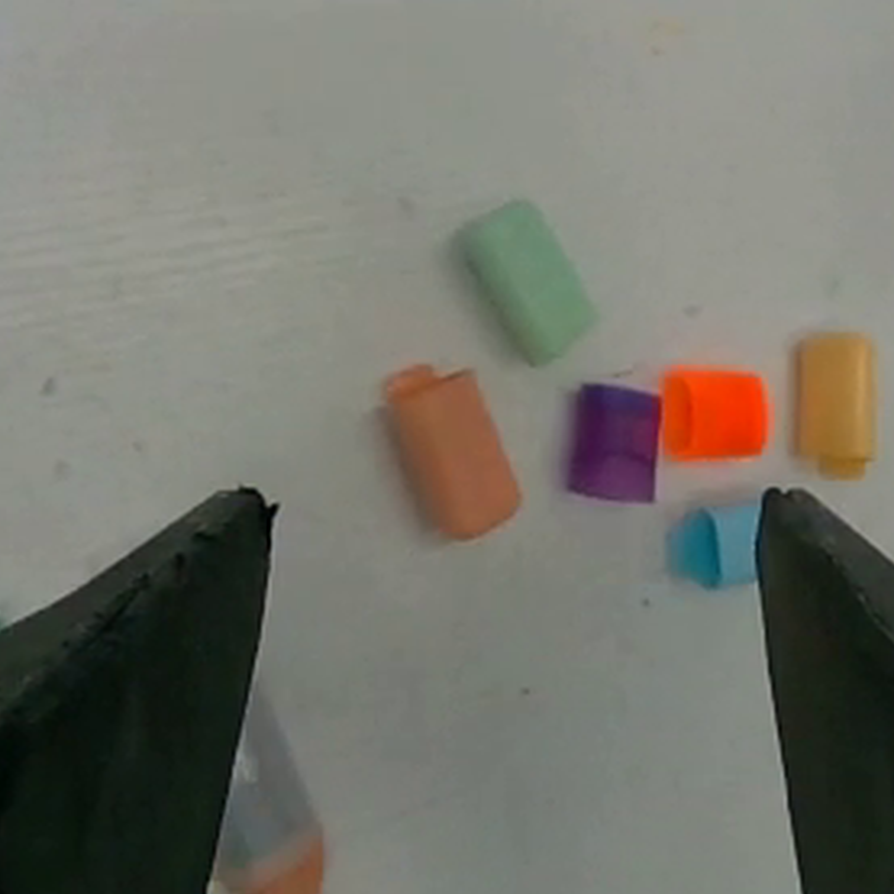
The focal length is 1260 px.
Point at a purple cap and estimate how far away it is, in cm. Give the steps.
Pixel: (614, 459)
Edges: (609, 497), (619, 388)
Span in pixels = sqrt((619 - 609)^2 + (497 - 388)^2) = 109 px
True span ≈ 3.0 cm
Depth = focal length * true span / span in pixels = 1260 * 3.0 / 109 = 34.7 cm
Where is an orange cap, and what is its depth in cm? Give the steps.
Pixel: (714, 411)
Edges: (663, 414), (766, 414)
Span in pixels = 766 - 663 = 103 px
True span ≈ 3.2 cm
Depth = focal length * true span / span in pixels = 1260 * 3.2 / 103 = 39.1 cm
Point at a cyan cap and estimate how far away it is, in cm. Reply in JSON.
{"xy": [714, 543], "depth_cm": 36.4}
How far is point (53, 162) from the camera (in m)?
0.287
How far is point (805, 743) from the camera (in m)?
0.129
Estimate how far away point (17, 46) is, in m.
0.285
